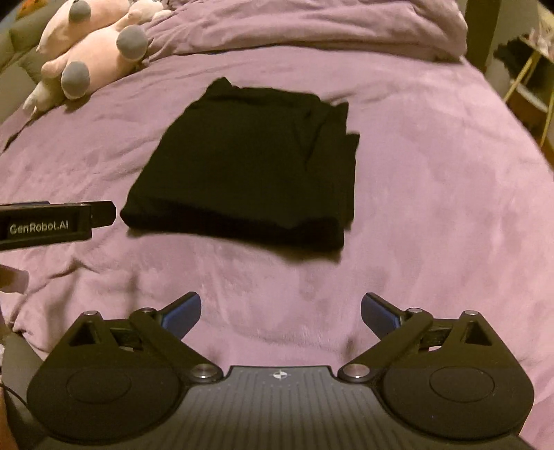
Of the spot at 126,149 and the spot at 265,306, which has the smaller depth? the spot at 265,306
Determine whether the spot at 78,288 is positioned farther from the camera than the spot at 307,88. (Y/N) N
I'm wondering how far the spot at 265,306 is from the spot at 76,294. 8.1 in
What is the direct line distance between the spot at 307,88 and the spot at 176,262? 13.9 in
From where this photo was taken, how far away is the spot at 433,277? 7.7 in
